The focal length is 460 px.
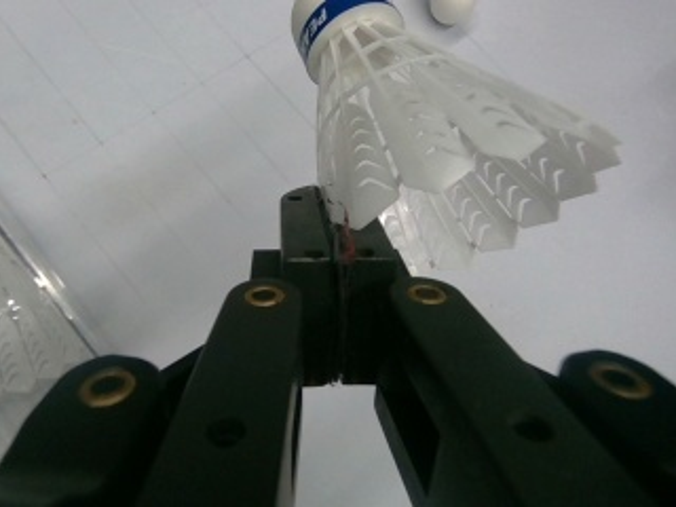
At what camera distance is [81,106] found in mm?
213

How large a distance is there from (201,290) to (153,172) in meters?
0.06

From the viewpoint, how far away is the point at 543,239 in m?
0.26

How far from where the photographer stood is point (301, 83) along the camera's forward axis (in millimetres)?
248

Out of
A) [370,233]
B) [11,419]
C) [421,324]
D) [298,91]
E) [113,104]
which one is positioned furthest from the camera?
[298,91]

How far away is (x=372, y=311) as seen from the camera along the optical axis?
0.09m

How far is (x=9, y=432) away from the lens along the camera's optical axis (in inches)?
6.53

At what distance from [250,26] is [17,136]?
0.13 metres

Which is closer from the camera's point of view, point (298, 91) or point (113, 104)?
point (113, 104)

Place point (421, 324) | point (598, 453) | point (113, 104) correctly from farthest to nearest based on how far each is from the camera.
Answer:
point (113, 104) > point (421, 324) > point (598, 453)

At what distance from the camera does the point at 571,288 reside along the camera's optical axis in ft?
0.83

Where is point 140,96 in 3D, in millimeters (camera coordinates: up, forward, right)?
(80, 222, -100)

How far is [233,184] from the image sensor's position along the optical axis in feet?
0.72

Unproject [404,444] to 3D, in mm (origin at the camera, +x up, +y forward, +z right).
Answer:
(-32, 77, 11)

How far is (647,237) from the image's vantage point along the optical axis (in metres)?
0.27

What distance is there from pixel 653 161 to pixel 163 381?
0.33 m

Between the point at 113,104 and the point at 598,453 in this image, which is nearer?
the point at 598,453

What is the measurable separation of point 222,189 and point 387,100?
0.479ft

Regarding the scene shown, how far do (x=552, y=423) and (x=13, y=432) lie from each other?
0.19m

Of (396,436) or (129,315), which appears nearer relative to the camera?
(396,436)

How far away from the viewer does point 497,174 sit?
9.9 cm

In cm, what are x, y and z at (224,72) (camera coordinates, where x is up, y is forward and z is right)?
(9.6, 23.9, -6.0)

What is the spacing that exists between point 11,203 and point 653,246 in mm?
334
